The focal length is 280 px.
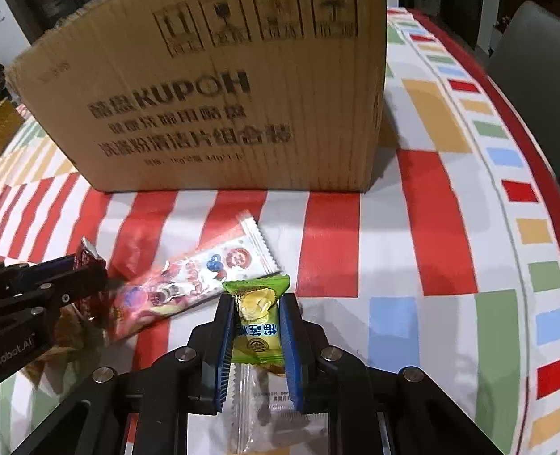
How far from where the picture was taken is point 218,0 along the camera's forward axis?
76mm

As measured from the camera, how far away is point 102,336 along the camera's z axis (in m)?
0.15

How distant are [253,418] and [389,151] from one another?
0.20m

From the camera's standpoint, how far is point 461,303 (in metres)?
0.13

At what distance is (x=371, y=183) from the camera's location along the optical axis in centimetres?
18.3

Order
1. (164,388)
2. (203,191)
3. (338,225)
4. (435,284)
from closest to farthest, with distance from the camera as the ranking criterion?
(164,388) → (435,284) → (338,225) → (203,191)

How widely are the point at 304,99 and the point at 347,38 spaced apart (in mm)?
37

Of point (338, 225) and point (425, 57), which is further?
point (425, 57)

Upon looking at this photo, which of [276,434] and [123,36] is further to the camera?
[276,434]

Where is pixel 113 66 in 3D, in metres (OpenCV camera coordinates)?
(-0.081, -0.081, 0.101)

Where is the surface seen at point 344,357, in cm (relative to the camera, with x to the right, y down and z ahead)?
(2.1, 4.1, 7.8)

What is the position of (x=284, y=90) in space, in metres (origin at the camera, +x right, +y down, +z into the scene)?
(0.003, -0.062, 0.115)

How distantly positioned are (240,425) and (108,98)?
19.2 centimetres

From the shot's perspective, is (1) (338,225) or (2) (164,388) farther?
(1) (338,225)

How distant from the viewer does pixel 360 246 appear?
6.37 inches

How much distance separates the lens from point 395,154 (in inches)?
7.62

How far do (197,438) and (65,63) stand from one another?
8.65 inches

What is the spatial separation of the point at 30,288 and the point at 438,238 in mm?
256

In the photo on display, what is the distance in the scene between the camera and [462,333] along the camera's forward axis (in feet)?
0.41

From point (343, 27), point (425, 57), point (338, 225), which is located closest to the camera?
point (343, 27)

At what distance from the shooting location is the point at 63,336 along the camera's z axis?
13.4 cm

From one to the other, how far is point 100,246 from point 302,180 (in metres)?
0.17

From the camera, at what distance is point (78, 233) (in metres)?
0.20
